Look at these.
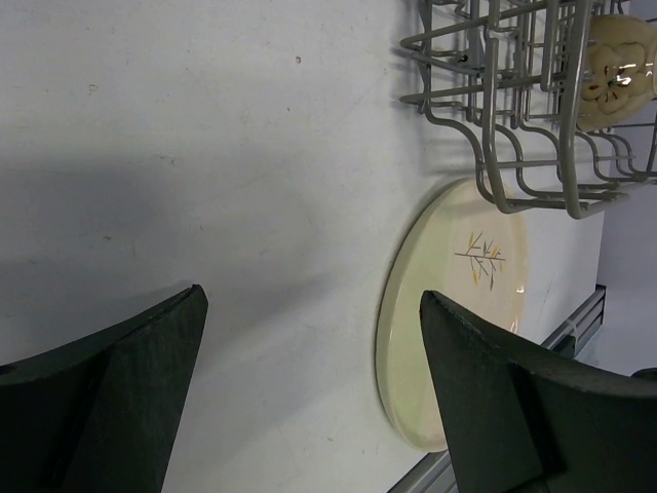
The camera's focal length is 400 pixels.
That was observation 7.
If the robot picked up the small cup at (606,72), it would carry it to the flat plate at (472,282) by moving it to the left in the frame.
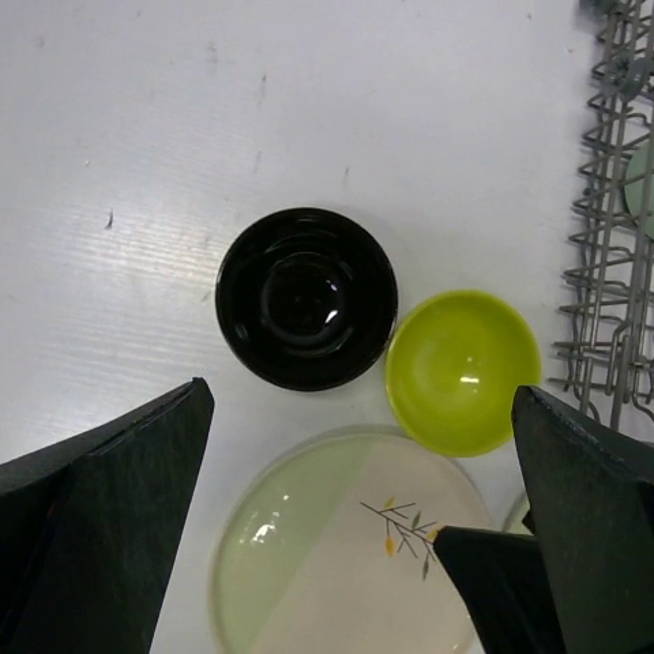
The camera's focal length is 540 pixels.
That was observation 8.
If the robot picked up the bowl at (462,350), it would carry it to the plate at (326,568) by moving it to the left in the frame.
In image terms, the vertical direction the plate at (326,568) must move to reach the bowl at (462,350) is up.
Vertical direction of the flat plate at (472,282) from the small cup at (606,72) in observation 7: down
